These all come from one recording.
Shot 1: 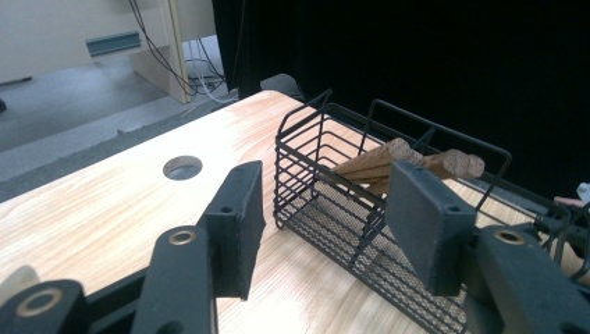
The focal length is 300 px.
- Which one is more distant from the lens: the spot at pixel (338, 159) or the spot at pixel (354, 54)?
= spot at pixel (354, 54)
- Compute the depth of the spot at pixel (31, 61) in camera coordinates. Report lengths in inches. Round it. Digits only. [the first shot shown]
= 44
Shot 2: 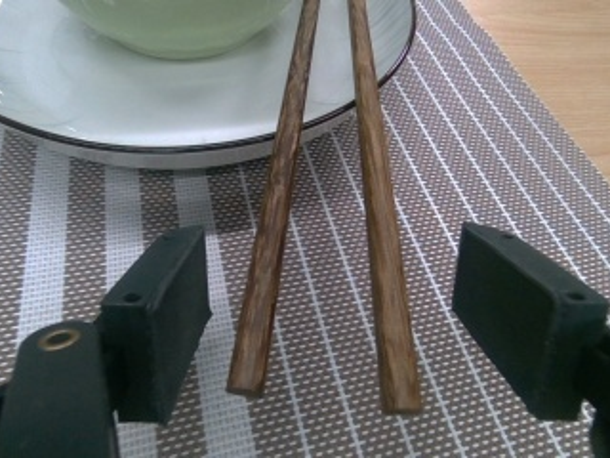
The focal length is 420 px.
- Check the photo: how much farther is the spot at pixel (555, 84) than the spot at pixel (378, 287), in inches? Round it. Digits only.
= 5
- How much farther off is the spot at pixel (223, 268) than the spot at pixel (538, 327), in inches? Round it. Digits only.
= 2
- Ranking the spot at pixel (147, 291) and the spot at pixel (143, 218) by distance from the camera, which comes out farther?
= spot at pixel (143, 218)
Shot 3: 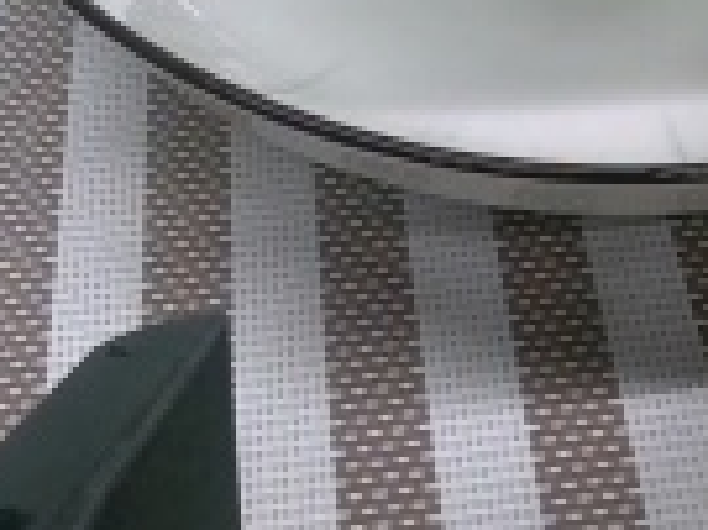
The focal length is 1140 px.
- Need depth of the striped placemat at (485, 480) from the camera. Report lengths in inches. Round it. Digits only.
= 5
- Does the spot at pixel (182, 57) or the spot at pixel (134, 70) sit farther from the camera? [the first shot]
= spot at pixel (134, 70)
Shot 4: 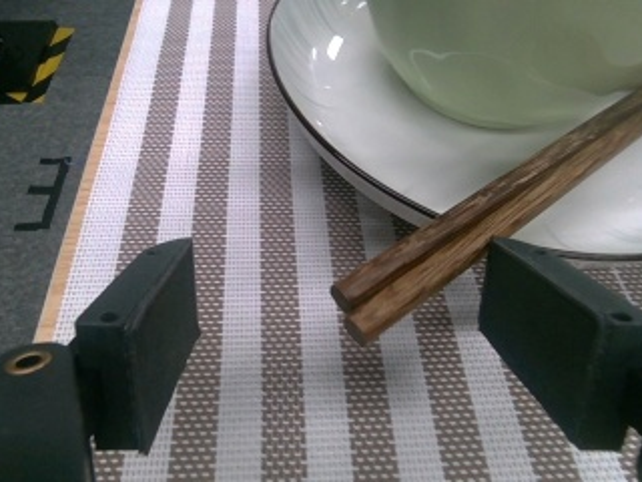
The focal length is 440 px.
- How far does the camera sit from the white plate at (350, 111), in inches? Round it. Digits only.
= 7
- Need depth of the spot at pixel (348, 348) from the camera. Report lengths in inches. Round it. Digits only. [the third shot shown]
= 5
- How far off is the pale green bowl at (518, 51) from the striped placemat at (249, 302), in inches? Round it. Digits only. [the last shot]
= 4
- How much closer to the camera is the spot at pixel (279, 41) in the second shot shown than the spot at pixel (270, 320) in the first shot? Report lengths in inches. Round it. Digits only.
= 3
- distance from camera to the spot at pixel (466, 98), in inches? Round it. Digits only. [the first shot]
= 39
